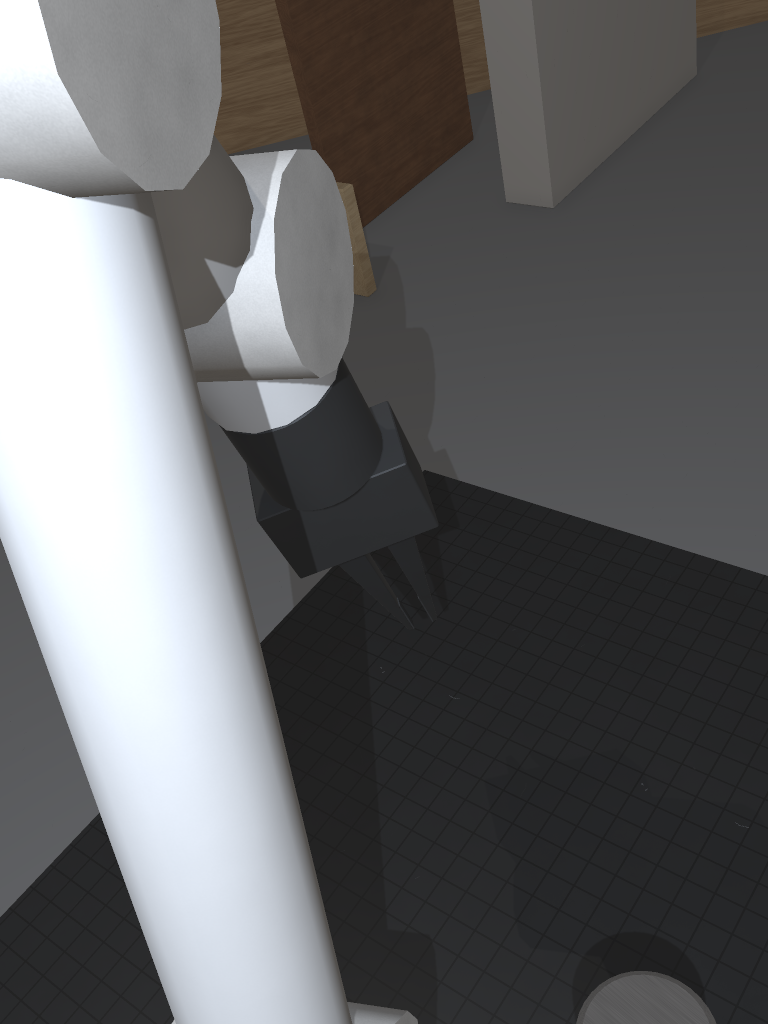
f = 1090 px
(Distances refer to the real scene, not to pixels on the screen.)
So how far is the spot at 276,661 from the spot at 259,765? 0.569 metres
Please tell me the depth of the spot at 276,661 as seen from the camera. 0.961 metres
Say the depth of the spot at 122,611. 0.342 metres
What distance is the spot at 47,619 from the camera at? 0.349 metres
